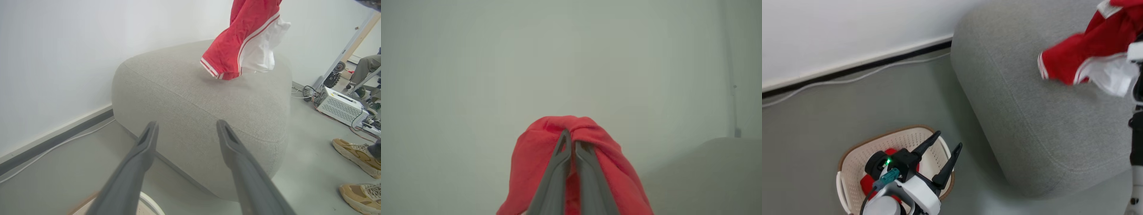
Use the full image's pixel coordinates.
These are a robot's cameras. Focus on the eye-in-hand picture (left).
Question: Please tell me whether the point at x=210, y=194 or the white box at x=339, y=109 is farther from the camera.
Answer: white box at x=339, y=109

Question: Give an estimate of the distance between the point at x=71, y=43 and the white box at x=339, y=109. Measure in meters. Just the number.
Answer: 1.666

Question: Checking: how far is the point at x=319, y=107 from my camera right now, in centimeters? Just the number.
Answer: 114.6

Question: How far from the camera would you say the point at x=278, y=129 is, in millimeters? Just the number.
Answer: 335

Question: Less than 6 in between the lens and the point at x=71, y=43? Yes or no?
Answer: no

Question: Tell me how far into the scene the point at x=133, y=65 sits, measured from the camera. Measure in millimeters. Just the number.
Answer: 438

